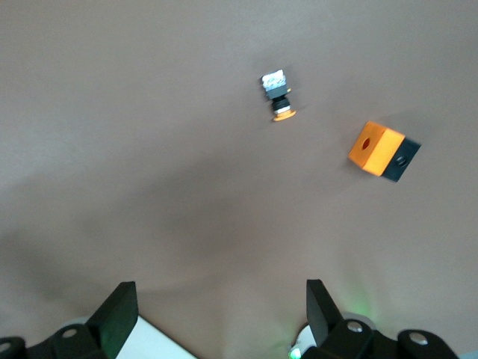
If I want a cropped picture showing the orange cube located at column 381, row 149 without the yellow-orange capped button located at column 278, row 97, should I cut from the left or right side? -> left
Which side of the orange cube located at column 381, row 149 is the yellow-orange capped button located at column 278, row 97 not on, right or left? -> right
